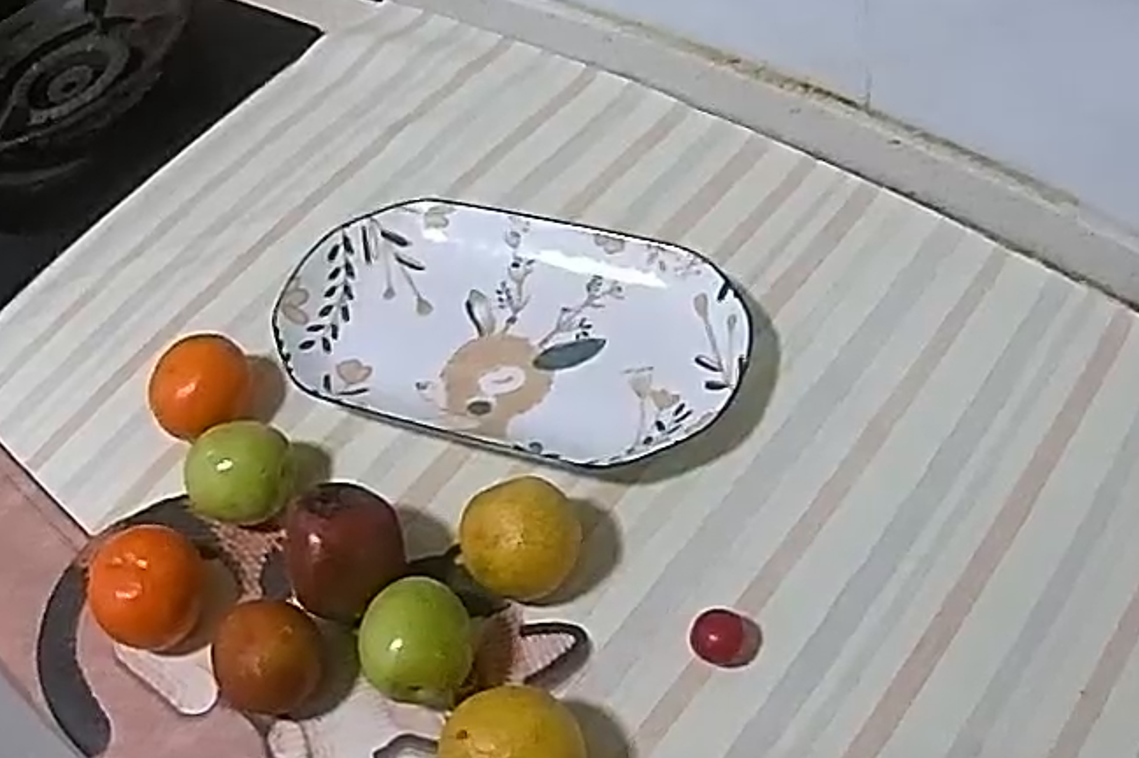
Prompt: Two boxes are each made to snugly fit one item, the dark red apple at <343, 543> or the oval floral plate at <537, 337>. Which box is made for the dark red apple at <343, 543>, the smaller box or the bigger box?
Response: the smaller box

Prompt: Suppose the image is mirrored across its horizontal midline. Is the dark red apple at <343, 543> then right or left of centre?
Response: left

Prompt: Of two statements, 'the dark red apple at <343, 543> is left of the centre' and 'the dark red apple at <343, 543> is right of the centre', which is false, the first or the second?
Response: the second

